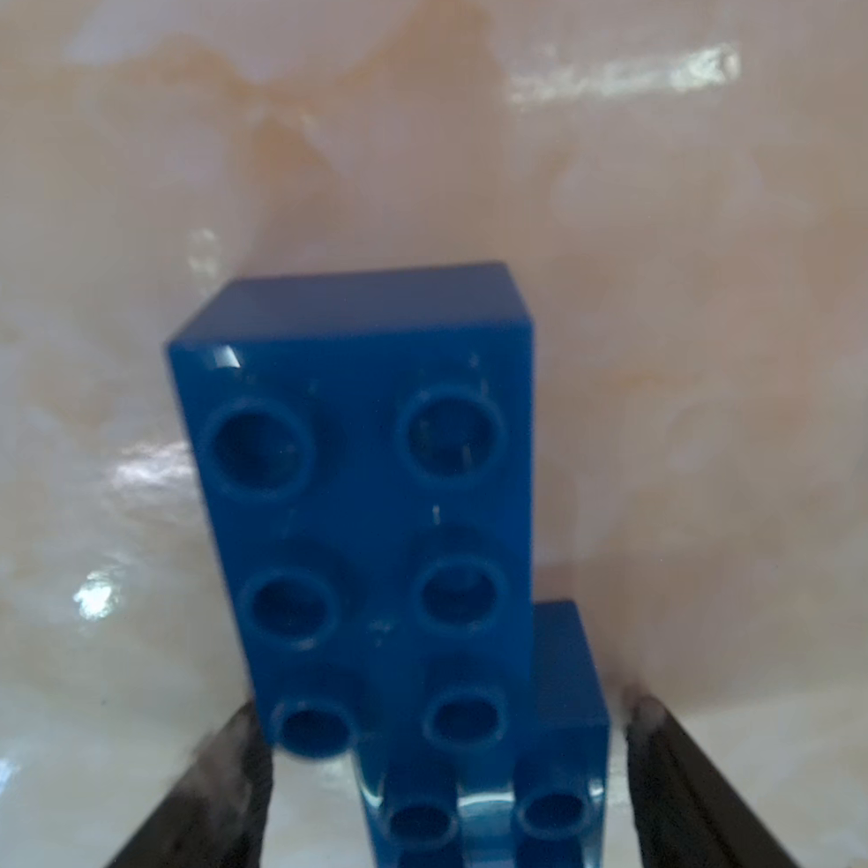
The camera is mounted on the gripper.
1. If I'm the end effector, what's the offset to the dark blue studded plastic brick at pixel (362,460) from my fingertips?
8 mm left, then 59 mm up, then 16 mm back.
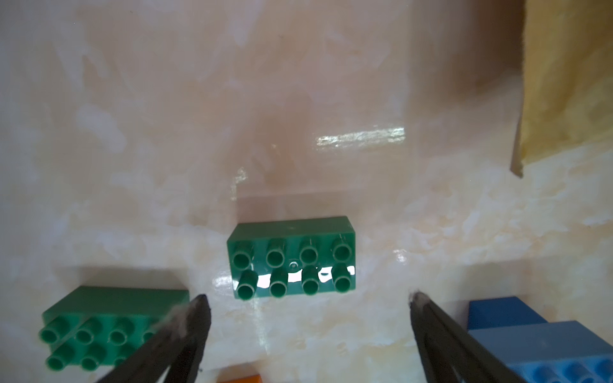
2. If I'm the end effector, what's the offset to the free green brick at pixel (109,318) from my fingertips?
103 mm left, then 19 mm down, then 8 mm forward.
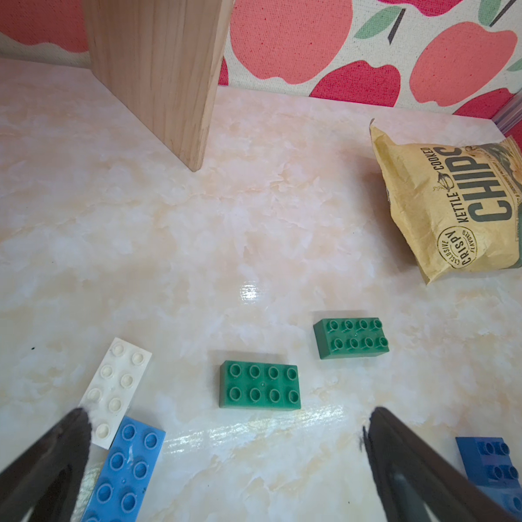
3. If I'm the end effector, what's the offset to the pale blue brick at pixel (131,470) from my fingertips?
65 mm left, then 115 mm down, then 48 mm forward.
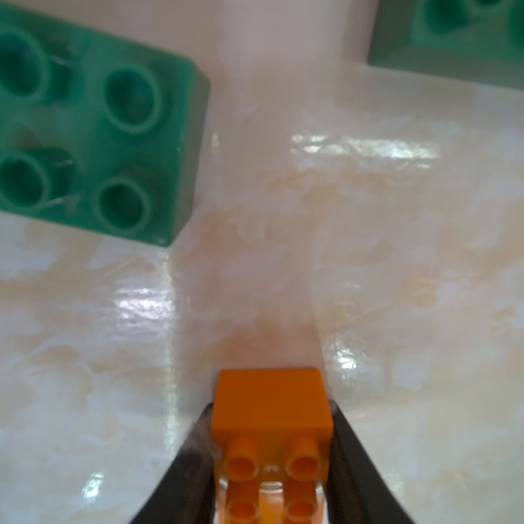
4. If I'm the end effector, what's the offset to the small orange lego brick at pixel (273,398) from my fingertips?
2 mm right, then 17 mm up, then 5 mm back.
